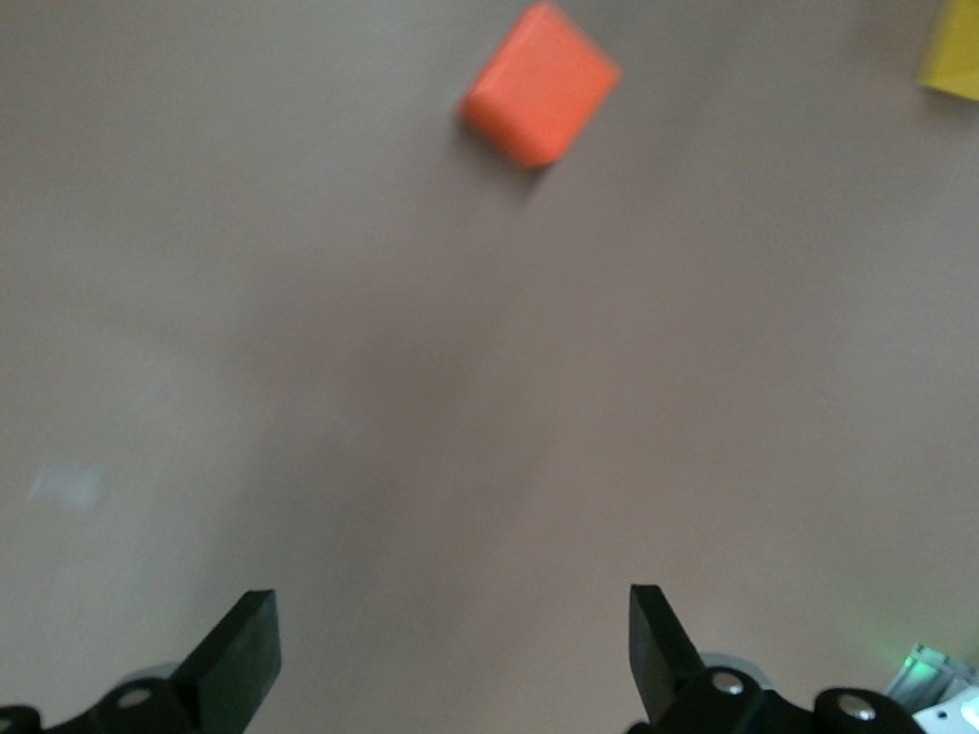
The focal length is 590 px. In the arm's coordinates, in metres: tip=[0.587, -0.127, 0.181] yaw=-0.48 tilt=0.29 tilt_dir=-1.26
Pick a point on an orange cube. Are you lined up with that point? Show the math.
Orange cube: pixel (542, 104)
Spot straight below the gripper: (406, 391)
Error right in the picture ≈ 0.068 m
Error up in the picture ≈ 0.147 m
Picture right, in the arm's axes = (cos(yaw), sin(yaw)) = (cos(-0.48), sin(-0.48)) = (0.887, -0.462)
Picture up, in the arm's axes = (-sin(yaw), cos(yaw)) = (0.462, 0.887)
Move = error right · picture right + error up · picture up = 0.068 · (0.887, -0.462) + 0.147 · (0.462, 0.887) = (0.128, 0.099) m
Goal = tip + move = (0.587, -0.127) + (0.128, 0.099) = (0.715, -0.028) m
Length of the move = √(0.128² + 0.099²) = 0.162 m
Lined up (within 0.02 m)? 0.162 ≥ 0.02, so no
